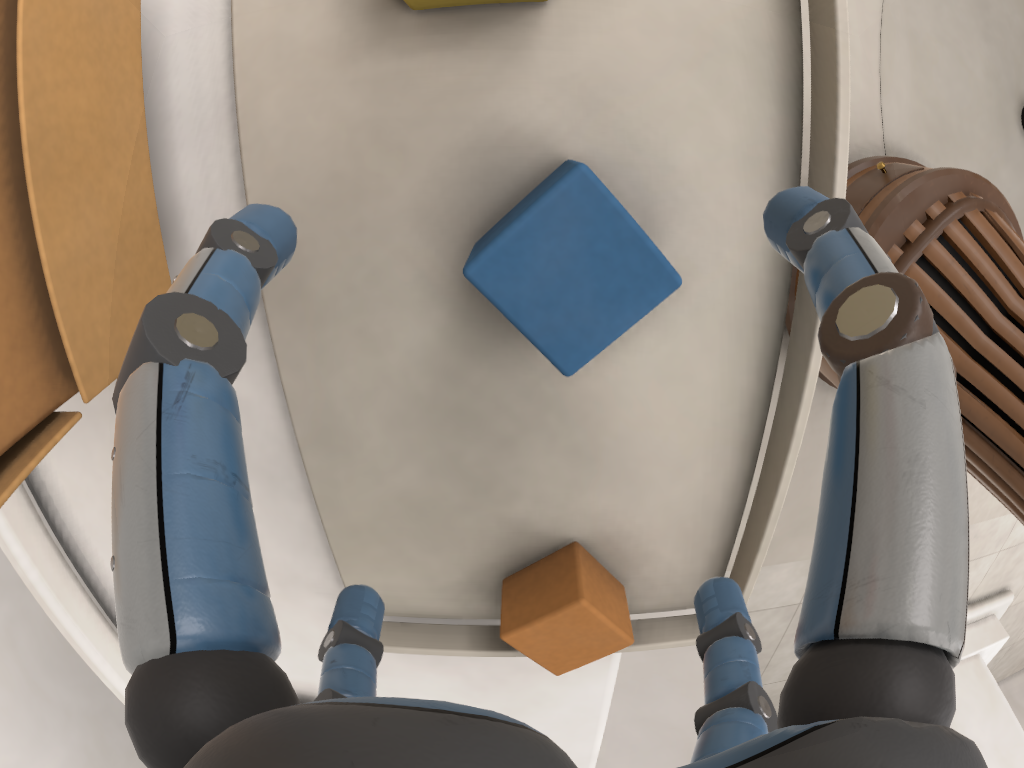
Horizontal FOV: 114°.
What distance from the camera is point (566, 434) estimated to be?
27.0 cm

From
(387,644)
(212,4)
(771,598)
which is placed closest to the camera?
(212,4)

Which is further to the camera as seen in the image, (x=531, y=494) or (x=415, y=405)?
(x=531, y=494)

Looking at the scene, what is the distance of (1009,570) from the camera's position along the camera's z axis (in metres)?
1.592

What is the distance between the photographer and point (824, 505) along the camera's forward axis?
6.1 centimetres

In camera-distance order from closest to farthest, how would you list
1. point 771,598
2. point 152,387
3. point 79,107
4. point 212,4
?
1. point 152,387
2. point 79,107
3. point 212,4
4. point 771,598

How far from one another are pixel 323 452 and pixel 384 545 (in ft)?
0.249

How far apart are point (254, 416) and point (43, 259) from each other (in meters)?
0.175

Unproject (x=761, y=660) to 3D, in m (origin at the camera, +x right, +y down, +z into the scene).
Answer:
(1.022, 1.132, 1.722)

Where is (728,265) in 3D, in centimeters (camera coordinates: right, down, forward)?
(10.4, -5.7, 22.7)

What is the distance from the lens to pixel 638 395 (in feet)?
0.849

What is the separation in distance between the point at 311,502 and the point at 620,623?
0.208 meters

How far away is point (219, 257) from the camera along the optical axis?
0.321ft

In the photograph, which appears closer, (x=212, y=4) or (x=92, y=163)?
(x=92, y=163)

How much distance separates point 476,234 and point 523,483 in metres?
0.139

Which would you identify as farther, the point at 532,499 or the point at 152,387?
the point at 532,499

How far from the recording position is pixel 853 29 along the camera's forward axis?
766 mm

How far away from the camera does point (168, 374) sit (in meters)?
0.068

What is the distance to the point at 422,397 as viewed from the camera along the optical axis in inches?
10.31

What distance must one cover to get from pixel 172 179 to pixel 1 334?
0.143 m

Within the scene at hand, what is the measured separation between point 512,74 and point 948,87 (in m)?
1.364

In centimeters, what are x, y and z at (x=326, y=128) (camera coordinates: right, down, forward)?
(-8.4, -11.5, 20.2)

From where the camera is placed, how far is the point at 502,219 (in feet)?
0.691
